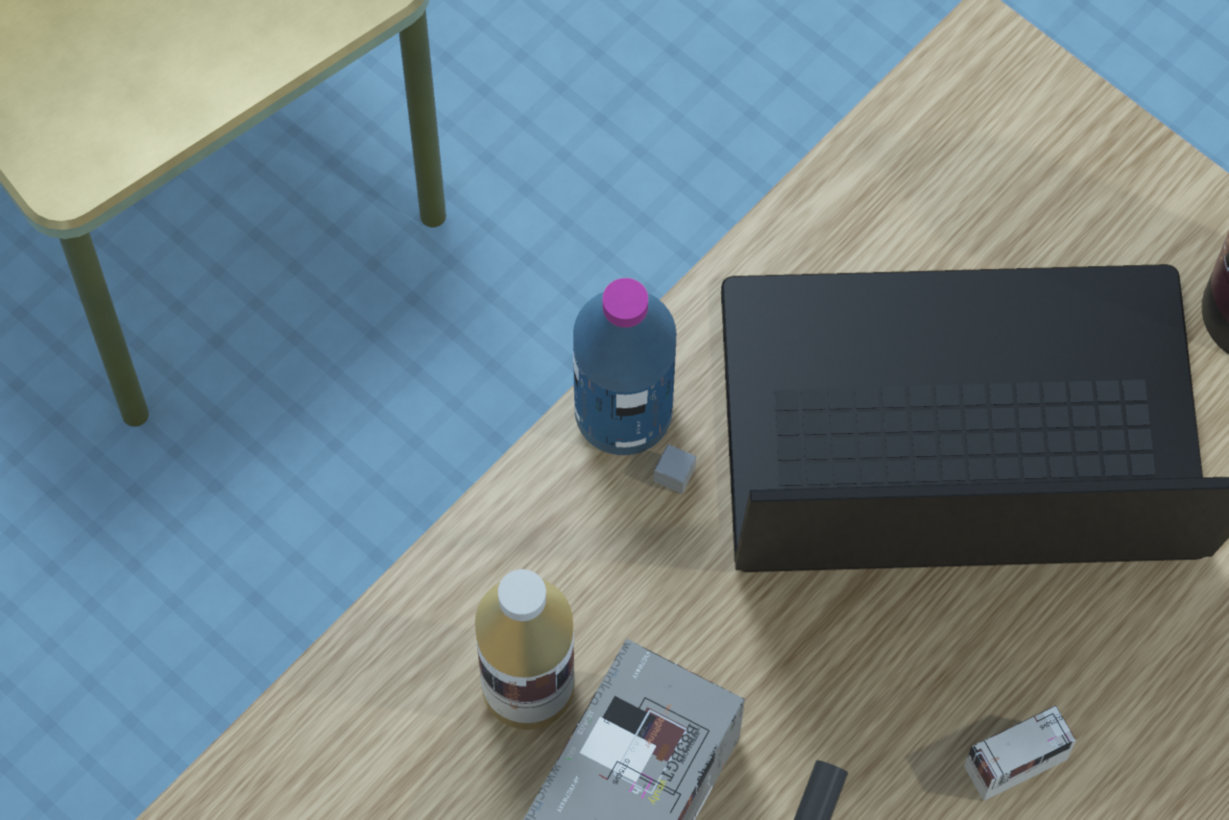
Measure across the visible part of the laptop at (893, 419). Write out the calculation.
Actual size ≈ 33.0 cm
Edges: (728, 424), (1195, 411)
Size in the image = √((1195 − 728)² + (424 − 411)²) = 467 px
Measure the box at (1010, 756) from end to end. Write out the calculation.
Actual size ≈ 7.3 cm
Edges: (970, 777), (1068, 728)
Size in the image = √((1068 − 970)² + (777 − 728)²) = 110 px
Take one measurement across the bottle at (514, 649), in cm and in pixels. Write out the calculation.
Actual size ≈ 6.2 cm
Edges: (477, 651), (573, 647)
Size in the image = √((573 − 477)² + (651 − 647)²) = 96 px
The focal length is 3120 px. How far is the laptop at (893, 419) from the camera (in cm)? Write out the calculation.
Distance = focal length × actual size ÷ size in the image = 3120 × 33.0 ÷ 467 = 220.5 cm
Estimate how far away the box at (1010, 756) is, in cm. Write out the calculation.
Distance = focal length × actual size ÷ size in the image = 3120 × 7.3 ÷ 110 = 207.1 cm
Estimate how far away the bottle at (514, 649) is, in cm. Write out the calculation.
Distance = focal length × actual size ÷ size in the image = 3120 × 6.2 ÷ 96 = 201.5 cm
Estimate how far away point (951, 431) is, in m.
2.196
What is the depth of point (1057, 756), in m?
2.087
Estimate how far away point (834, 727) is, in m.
2.121
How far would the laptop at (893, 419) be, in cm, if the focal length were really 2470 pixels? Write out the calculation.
Distance = focal length × actual size ÷ size in the image = 2470 × 33.0 ÷ 467 = 174.5 cm
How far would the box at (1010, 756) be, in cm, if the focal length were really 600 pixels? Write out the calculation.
Distance = focal length × actual size ÷ size in the image = 600 × 7.3 ÷ 110 = 39.8 cm
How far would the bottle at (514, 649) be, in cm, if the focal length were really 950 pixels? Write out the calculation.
Distance = focal length × actual size ÷ size in the image = 950 × 6.2 ÷ 96 = 61.4 cm
